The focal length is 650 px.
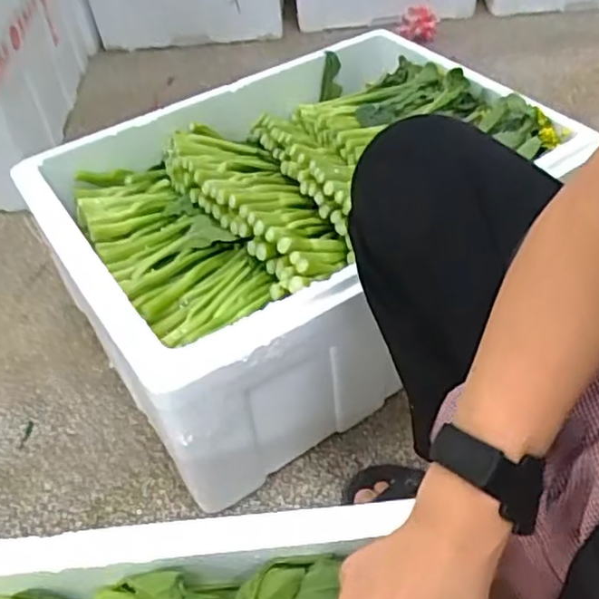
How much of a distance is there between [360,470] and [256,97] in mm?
536

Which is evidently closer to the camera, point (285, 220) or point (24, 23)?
point (285, 220)

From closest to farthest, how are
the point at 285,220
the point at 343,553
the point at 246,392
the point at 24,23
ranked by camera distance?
1. the point at 343,553
2. the point at 246,392
3. the point at 285,220
4. the point at 24,23

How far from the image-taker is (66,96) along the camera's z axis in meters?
1.33

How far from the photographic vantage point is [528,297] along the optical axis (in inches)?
13.08

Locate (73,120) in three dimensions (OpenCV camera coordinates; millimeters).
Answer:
(-467, -372, 1359)

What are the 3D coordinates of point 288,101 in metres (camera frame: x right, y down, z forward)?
(-0.016, -0.296, 0.960)

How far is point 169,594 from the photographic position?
0.41 metres

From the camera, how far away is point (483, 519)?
1.068 ft

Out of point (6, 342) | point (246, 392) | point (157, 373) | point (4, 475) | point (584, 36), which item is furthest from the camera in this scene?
point (584, 36)

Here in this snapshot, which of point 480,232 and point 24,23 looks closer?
point 480,232

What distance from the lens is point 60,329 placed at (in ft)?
2.98

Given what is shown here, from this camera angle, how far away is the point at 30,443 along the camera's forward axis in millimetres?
783

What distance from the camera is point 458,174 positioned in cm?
55.9

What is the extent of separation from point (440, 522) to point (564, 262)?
0.487 feet

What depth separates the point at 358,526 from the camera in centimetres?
43.0

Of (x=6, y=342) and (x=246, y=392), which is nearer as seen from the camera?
(x=246, y=392)

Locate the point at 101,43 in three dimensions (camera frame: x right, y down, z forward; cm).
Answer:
(-47.1, -61.3, 155.9)

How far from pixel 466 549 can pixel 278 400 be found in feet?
1.08

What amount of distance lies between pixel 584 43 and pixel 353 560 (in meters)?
1.29

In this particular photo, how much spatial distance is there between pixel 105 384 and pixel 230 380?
0.33 metres

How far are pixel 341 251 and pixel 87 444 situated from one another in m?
0.38

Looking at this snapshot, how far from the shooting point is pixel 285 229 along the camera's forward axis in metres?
0.66
